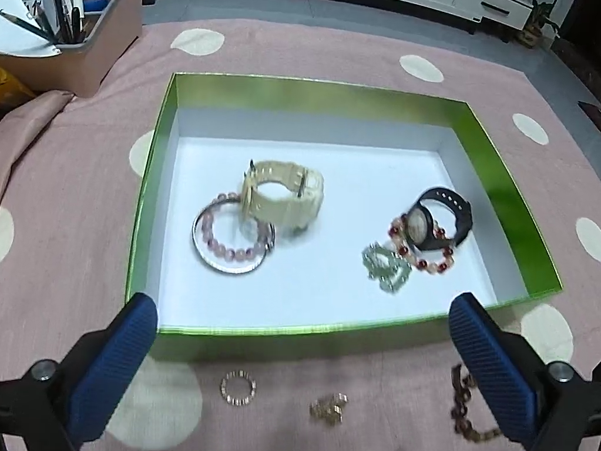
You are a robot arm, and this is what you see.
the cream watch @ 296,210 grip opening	5.7 cm
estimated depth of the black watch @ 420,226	27.8 cm
